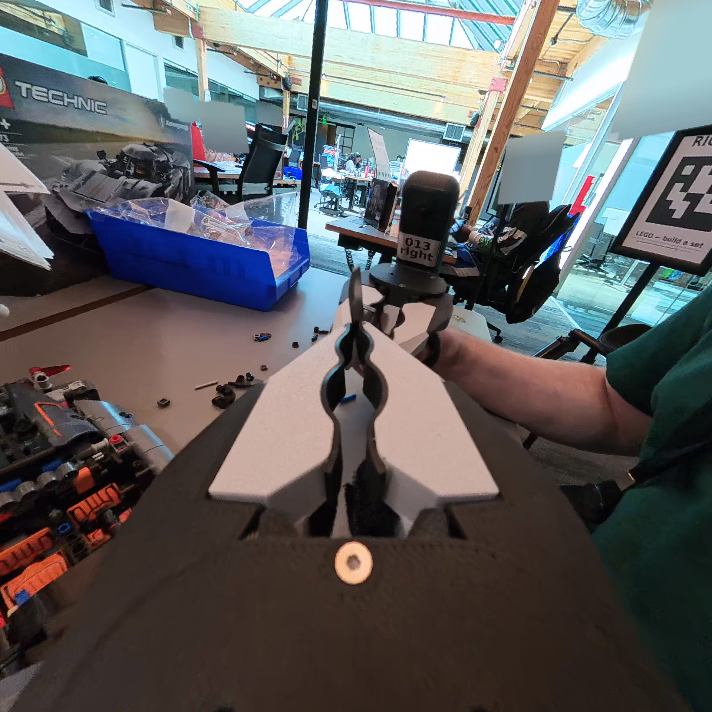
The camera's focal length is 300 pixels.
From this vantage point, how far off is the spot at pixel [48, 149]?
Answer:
14.9 inches.
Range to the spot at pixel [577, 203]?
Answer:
161.1 inches.
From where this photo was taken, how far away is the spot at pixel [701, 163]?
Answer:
28.0 inches.
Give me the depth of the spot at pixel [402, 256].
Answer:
11.5 inches.
